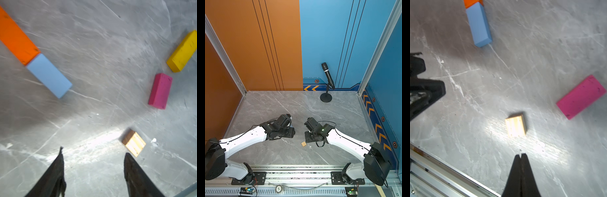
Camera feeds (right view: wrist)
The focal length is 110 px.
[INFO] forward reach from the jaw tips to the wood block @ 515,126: 8.1cm
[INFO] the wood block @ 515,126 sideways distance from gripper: 1.0cm left
